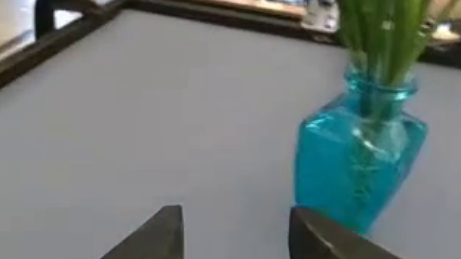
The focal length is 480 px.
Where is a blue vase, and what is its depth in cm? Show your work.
Position in the image: (360, 139)
Edge pixels: (305, 118), (410, 166)
Apparent size = √((410 − 305)² + (166 − 118)²) = 115 px
Real size ≈ 7.6 cm
Depth = focal length × real size ÷ apparent size = 480 × 7.6 ÷ 115 = 31.7 cm
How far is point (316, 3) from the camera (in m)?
0.78
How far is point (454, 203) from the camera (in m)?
0.41
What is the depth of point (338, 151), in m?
0.30
